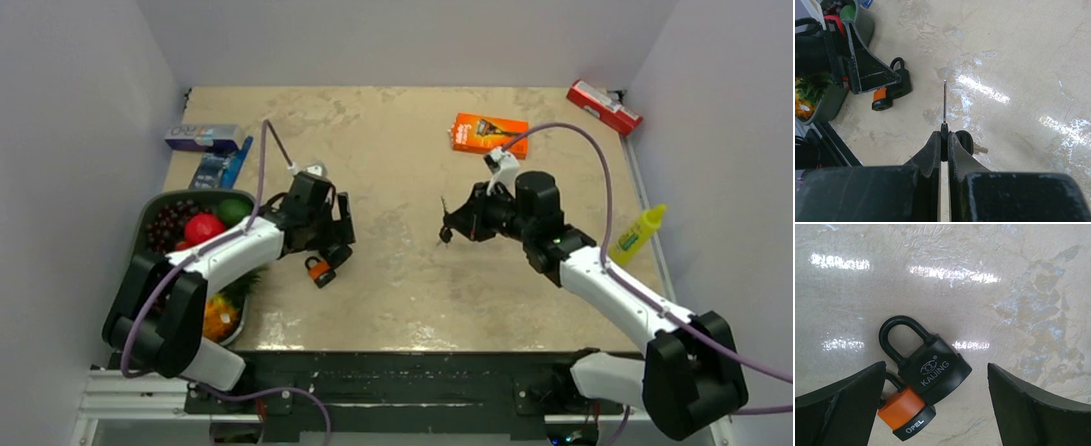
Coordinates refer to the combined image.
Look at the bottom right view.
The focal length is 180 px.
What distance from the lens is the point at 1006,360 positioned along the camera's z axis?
0.693 ft

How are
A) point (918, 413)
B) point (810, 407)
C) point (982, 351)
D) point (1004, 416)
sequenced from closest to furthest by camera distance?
point (810, 407) < point (1004, 416) < point (918, 413) < point (982, 351)

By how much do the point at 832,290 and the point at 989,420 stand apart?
226 mm

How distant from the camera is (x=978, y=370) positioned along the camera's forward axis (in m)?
0.207

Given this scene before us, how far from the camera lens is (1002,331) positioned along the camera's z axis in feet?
0.657

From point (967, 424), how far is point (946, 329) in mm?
127

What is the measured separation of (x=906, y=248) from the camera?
157 millimetres

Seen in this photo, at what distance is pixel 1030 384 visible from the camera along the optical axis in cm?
9.7

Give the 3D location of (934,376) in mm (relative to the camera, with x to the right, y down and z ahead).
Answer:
(-11, 37, 166)

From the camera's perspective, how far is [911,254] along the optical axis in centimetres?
15.9

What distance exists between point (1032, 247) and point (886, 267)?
146 mm

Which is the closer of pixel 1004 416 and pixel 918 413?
pixel 1004 416

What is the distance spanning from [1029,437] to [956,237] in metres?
0.162

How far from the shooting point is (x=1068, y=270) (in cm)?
19.9

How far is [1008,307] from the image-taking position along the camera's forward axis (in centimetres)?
19.4

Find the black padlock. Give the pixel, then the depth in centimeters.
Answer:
(933, 369), 16.5 centimeters

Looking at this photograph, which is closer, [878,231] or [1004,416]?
[1004,416]

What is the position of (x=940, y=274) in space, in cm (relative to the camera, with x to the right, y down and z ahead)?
(-0.5, -5.8, 16.9)

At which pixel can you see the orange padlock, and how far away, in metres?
[905,411], 0.174 metres

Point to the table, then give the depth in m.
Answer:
[1026, 293], 0.195 m
